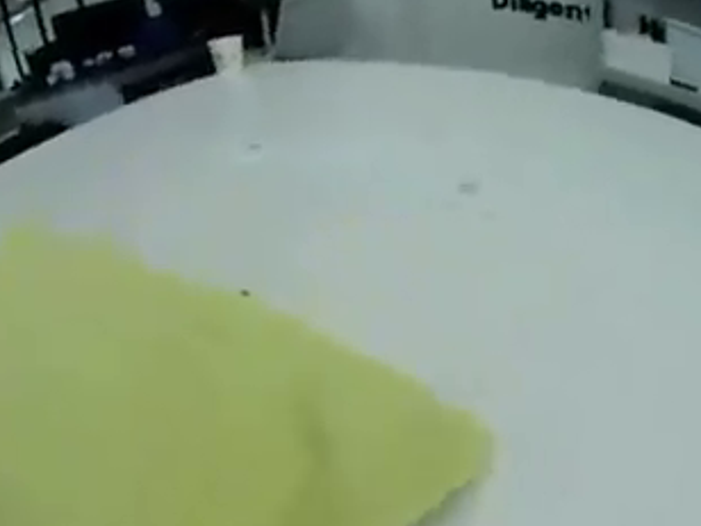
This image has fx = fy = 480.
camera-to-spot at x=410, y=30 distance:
91.5 inches
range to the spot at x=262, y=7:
93.0 inches
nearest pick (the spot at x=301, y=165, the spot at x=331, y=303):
the spot at x=331, y=303
